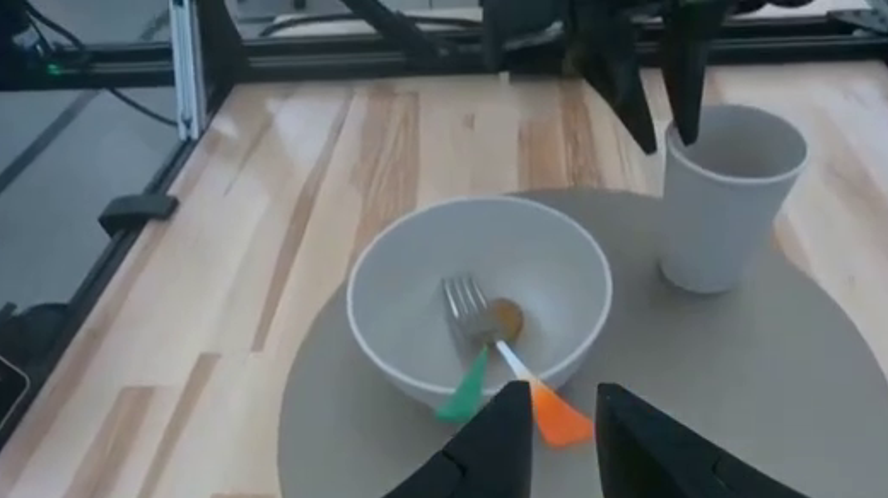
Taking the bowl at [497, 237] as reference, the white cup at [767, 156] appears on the right side in the photo.
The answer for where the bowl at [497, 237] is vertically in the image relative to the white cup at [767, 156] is down.
